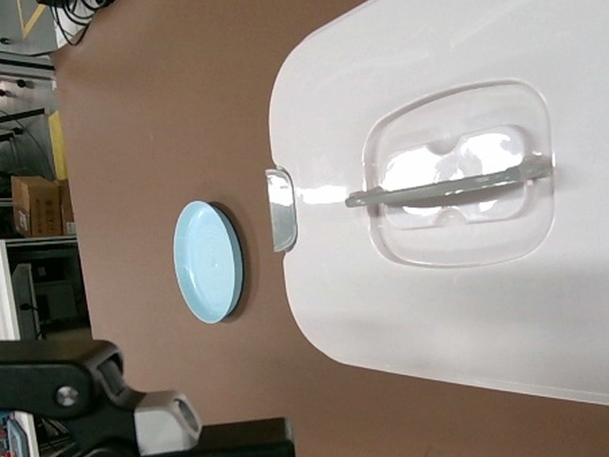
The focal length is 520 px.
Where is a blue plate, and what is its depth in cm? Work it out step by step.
Pixel: (208, 256)
Opposite edges: (208, 204), (208, 322)
Apparent size = 322 - 204 = 118 px
True size ≈ 18.1 cm
Distance = focal length × true size / apparent size = 520 × 18.1 / 118 = 79.8 cm
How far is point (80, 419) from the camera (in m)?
0.178
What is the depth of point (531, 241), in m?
0.267
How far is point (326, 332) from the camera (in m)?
0.390
